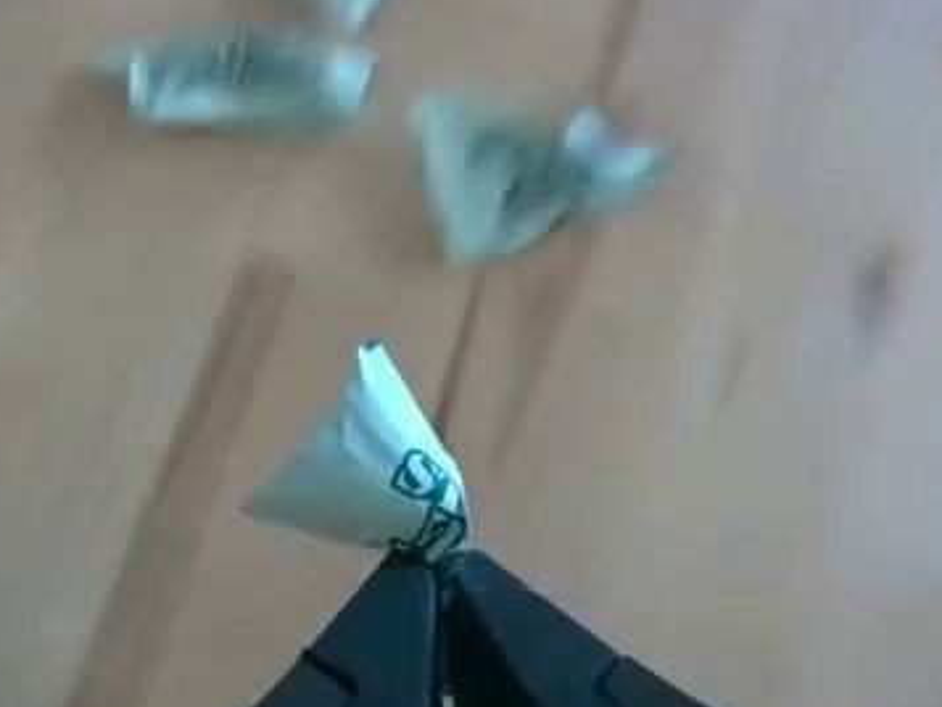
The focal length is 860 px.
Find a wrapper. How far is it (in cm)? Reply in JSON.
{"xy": [249, 80], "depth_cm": 16.4}
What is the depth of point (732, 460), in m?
0.17
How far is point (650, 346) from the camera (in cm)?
16.9
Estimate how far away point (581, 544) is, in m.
0.16
